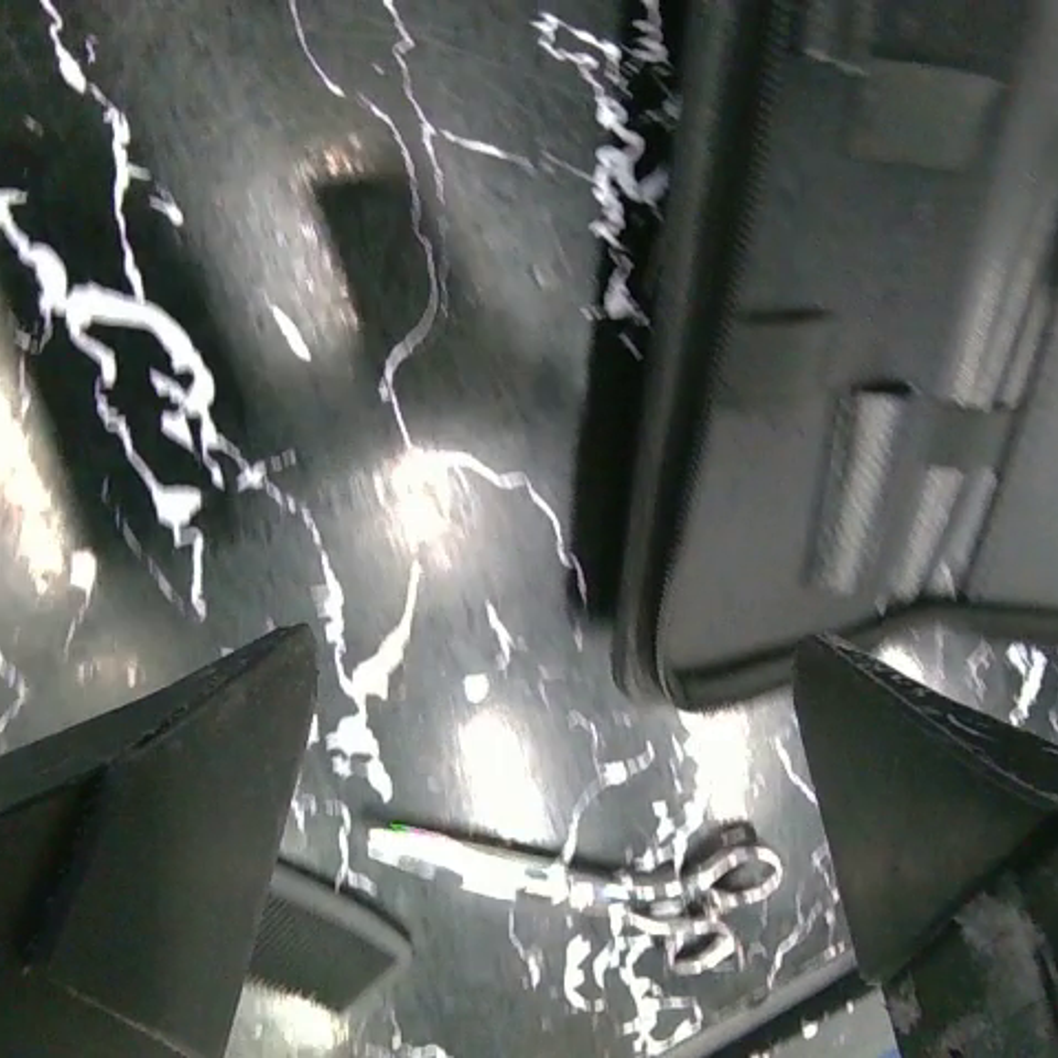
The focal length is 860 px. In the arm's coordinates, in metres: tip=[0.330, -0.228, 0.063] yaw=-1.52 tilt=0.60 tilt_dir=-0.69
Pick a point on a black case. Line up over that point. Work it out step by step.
Black case: at (953, 270)
Where the gripper would land: (459, 535)
Offset right in the image ≈ 0.121 m
Offset up in the image ≈ 0.053 m
Image right, in the arm's axes = (cos(yaw), sin(yaw)) = (cos(-1.52), sin(-1.52)) = (0.051, -0.999)
Image up, in the arm's axes = (-sin(yaw), cos(yaw)) = (0.999, 0.051)
Move = offset right · image right + offset up · image up = 0.121 · (0.051, -0.999) + 0.053 · (0.999, 0.051) = (0.059, -0.118) m
Target = tip + move = (0.330, -0.228) + (0.059, -0.118) = (0.389, -0.346) m
Distance to move = √(0.059² + (-0.118)²) = 0.132 m
Already lined up (within 0.02 m)? 0.132 ≥ 0.02, so no
